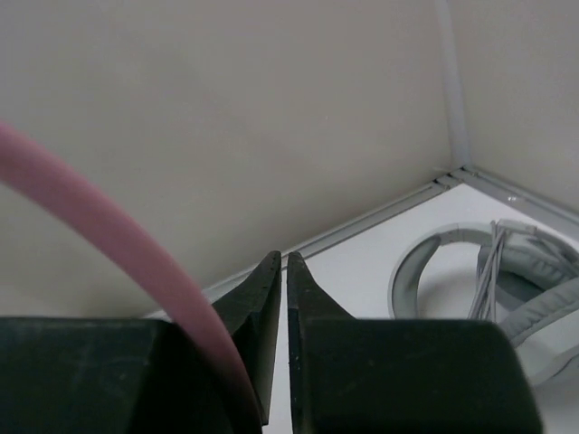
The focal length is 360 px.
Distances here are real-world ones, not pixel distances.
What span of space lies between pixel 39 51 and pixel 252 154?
298 millimetres

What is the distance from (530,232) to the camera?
34.9cm

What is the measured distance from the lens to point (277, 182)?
0.594 m

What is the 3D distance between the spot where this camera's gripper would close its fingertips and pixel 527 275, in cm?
29.2

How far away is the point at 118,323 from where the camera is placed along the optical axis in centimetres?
3.4

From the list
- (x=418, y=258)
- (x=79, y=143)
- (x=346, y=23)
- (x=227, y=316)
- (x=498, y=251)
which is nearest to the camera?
(x=227, y=316)

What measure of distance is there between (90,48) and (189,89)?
12.7 centimetres

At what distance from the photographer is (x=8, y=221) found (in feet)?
1.667

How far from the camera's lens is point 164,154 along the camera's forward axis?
52.6 cm

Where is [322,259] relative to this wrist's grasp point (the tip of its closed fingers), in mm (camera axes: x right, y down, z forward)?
(45, 52, 404)

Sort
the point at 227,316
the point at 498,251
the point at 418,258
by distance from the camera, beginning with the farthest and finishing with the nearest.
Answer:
the point at 418,258 → the point at 498,251 → the point at 227,316

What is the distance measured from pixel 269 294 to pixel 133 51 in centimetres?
47.6

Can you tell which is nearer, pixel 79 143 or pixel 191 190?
pixel 79 143

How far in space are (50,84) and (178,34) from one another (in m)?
0.175

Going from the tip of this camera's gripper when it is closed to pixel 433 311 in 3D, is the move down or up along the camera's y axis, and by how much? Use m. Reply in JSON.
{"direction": "down", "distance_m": 0.094}

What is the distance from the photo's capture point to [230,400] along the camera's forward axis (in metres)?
0.064

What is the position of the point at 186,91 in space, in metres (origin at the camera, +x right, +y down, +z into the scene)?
(-0.156, -0.173, 0.499)

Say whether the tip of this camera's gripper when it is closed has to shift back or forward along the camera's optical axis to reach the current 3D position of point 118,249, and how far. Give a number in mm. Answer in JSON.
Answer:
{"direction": "back", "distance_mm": 100}

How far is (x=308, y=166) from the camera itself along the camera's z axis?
59.8cm

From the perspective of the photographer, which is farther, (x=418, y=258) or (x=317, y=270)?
(x=317, y=270)

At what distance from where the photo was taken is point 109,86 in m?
0.469

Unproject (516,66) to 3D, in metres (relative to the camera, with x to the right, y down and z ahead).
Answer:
(0.297, -0.201, 0.478)

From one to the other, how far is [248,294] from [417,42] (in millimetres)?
588

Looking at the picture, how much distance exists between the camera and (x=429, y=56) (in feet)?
1.889

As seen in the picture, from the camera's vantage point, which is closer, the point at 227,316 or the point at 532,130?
the point at 227,316

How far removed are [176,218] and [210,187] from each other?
7.4 centimetres

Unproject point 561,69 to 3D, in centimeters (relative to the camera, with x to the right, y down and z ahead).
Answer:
(31.5, -17.3, 41.9)
